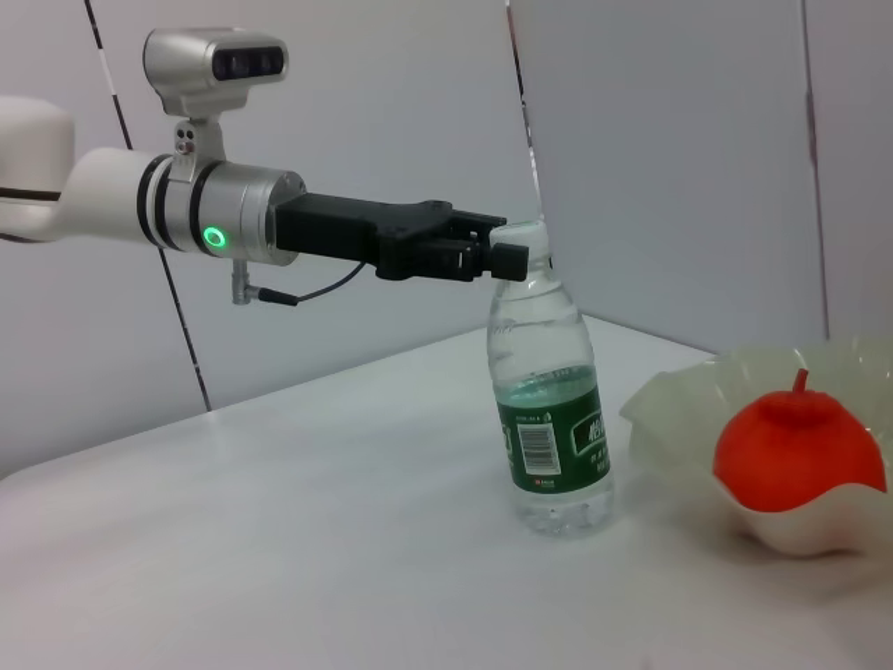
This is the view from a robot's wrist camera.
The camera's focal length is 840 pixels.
Prompt: teleop here, will the bottle at pixel (540, 356) fit between the pads at 4 cm open?
Response: No

Prompt: Need depth of the bottle at pixel (540, 356) from the camera. (in centimeters)
Response: 45.9 cm

Prompt: how big is the bottle at pixel (540, 356) lengthwise
(in centimeters)
Response: 18.2 cm

